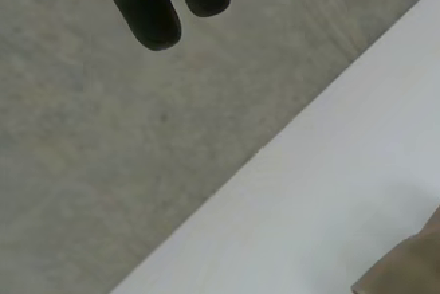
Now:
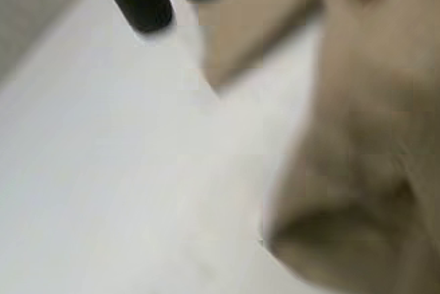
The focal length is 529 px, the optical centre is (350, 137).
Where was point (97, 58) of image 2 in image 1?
[273, 259]
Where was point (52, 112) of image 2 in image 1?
out of view
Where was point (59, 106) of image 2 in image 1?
out of view
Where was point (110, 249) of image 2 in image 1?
out of view
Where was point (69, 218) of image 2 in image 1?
out of view
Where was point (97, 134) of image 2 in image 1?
out of view
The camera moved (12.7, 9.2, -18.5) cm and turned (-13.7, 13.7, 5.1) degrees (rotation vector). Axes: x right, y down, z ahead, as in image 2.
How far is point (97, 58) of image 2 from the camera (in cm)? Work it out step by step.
Match in image 1: (273, 259)
Lens distortion: small
Corrected for the turn = (273, 259) rotated by (13.7, -13.7, -5.1) degrees = (147, 146)
Shift in y = 146 - 58 = 88 px
Pixels from centre = 146 - 137 = 9 px
Depth = (focal length · move down - pixels from centre · move ahead) / shift = (529 · 9.2 - 9 · (-18.5)) / 88 = (4866.8 - (-166.5)) / 88 = 5033.3 / 88 = 57.2 cm
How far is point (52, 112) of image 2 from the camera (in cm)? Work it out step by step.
Match in image 1: out of view, so can't triangulate
Depth ≈ 55.2 cm
